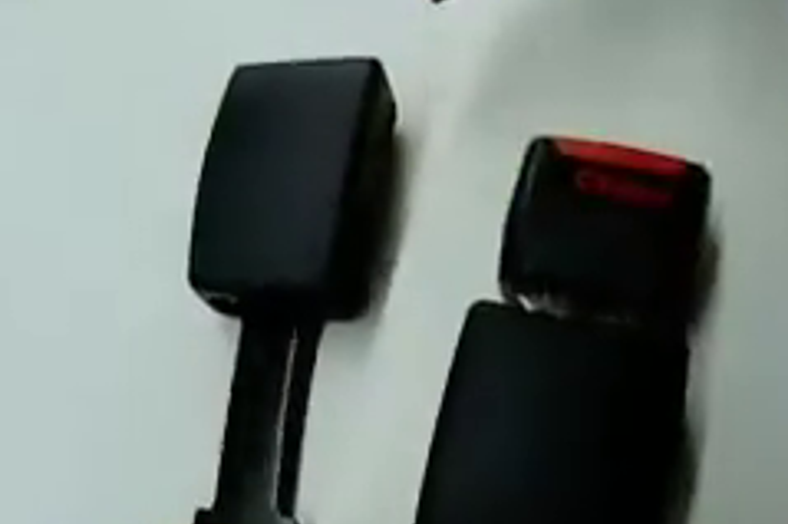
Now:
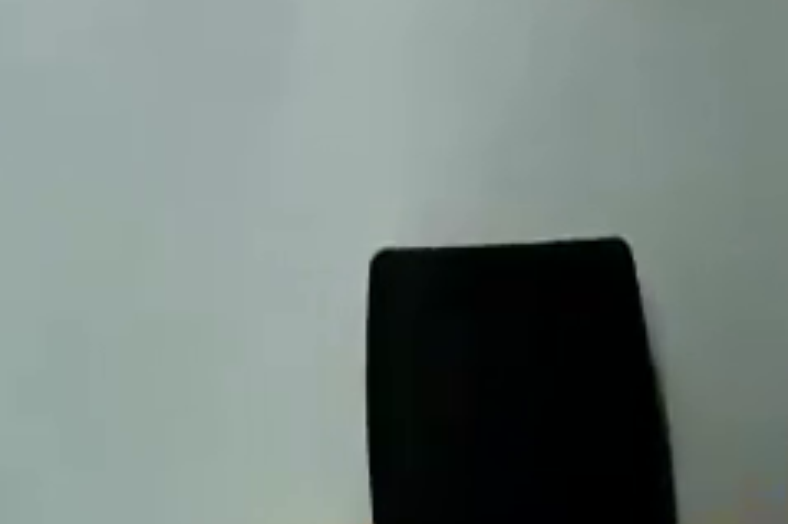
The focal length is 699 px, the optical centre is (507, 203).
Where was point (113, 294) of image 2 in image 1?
[152, 86]
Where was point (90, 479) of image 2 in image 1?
[100, 184]
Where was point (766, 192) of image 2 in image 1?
[589, 73]
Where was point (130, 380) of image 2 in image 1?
[144, 131]
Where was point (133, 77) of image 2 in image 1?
out of view
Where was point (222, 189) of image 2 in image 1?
[237, 34]
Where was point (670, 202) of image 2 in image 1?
[514, 69]
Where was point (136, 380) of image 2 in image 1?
[148, 132]
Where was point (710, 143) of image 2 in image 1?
[562, 38]
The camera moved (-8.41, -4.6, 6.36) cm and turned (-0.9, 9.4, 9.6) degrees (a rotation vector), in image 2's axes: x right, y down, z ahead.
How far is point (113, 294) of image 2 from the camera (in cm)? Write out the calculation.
Same point in image 1: (152, 86)
Lens distortion: too large to triangulate
Depth ≈ 15.6 cm
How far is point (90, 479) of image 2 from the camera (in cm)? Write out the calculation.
Same point in image 1: (100, 184)
Lens distortion: too large to triangulate
Depth ≈ 13.0 cm
